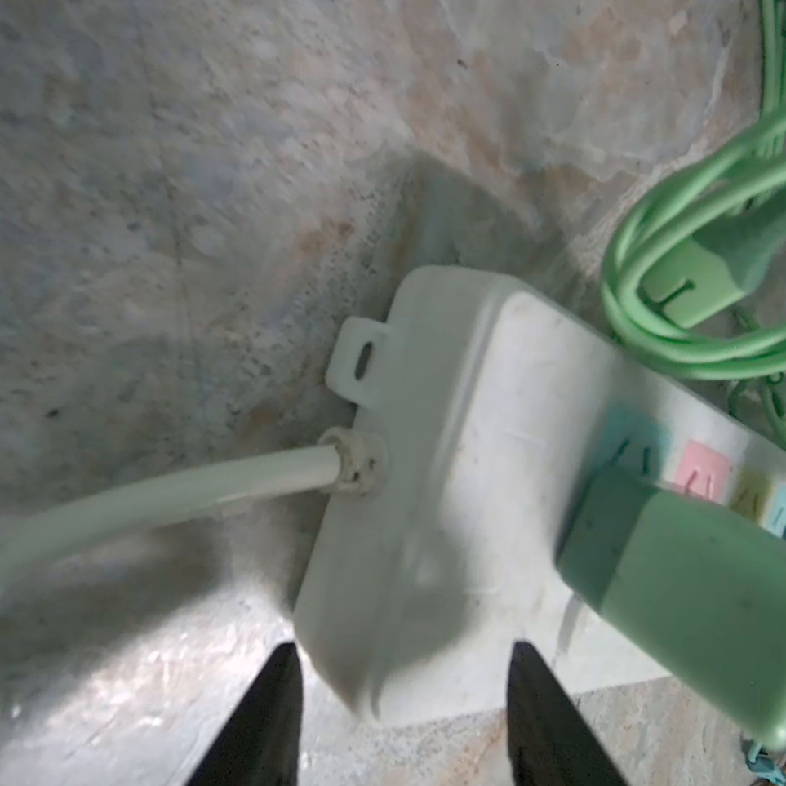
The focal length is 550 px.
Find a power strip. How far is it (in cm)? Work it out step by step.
Location: (501, 397)
Edges: (405, 724), (637, 363)
Span in pixels = √((637 - 405)² + (724 - 363)²) = 429 px
True span ≈ 8.3 cm
Distance from the camera = focal length · true span / span in pixels = 550 · 8.3 / 429 = 10.6 cm
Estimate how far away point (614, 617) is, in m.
0.11
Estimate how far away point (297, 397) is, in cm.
10.8
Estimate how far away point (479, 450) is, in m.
0.10
